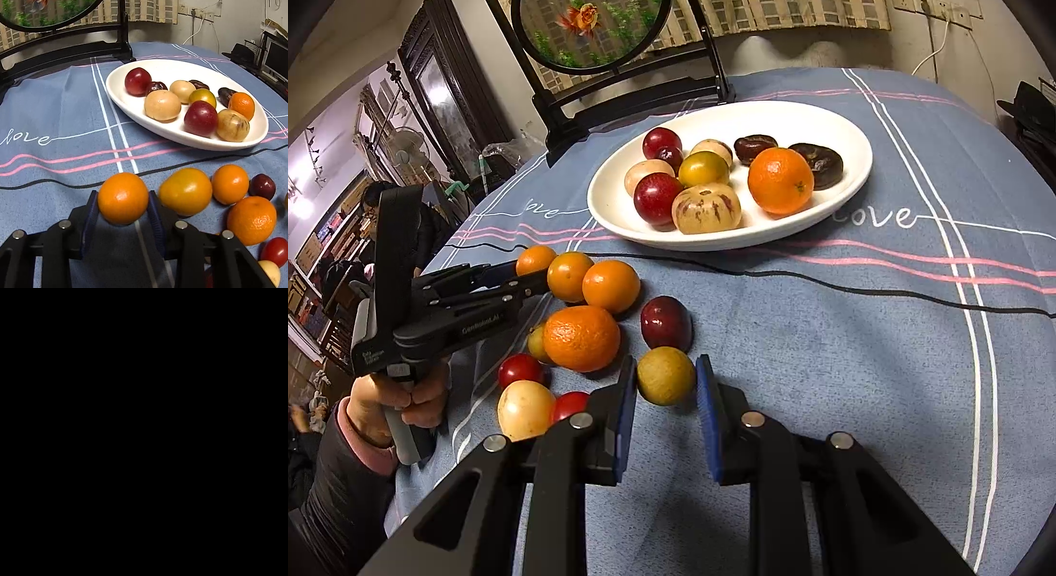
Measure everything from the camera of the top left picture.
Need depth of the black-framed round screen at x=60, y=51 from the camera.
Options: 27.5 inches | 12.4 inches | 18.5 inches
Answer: 12.4 inches
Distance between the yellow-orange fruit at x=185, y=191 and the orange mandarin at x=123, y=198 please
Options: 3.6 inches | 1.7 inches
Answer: 1.7 inches
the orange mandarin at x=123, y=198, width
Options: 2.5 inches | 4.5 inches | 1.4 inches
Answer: 1.4 inches
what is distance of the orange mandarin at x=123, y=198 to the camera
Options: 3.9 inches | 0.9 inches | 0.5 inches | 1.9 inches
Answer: 3.9 inches
